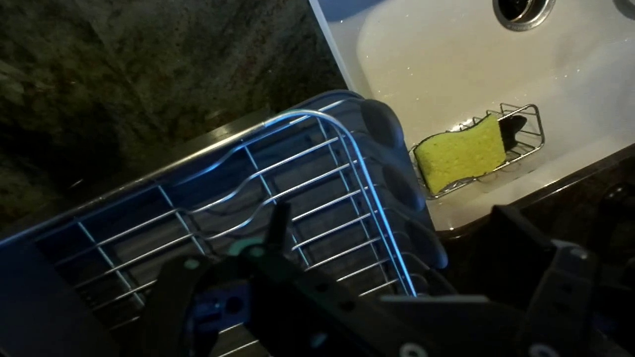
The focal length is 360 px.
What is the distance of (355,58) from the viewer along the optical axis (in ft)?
1.894

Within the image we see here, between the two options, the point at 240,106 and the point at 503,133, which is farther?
the point at 503,133

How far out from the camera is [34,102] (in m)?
0.351

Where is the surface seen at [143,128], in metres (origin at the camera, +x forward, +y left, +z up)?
(0.371, 0.180, 0.053)

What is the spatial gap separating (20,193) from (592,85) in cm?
83.3

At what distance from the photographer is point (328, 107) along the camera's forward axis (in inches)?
13.12

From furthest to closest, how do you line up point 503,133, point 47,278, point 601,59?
point 601,59
point 503,133
point 47,278

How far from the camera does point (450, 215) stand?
1.608 ft

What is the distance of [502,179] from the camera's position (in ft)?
1.658

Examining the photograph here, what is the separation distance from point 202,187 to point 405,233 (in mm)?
203

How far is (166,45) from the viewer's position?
1.145 feet

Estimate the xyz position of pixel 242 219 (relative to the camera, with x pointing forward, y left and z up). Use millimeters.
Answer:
(373, 80, -41)

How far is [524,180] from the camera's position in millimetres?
484

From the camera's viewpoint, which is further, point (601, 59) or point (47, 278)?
point (601, 59)

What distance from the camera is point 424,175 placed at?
49.0 cm

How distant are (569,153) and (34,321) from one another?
2.034ft

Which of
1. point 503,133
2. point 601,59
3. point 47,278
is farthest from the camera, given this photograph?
point 601,59

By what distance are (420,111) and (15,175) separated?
554 mm

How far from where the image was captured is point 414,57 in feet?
1.955

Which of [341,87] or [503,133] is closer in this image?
[341,87]

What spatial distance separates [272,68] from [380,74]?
27.4 cm

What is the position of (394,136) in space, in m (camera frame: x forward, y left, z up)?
(0.259, -0.053, 0.031)

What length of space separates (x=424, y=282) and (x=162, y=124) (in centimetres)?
33.2
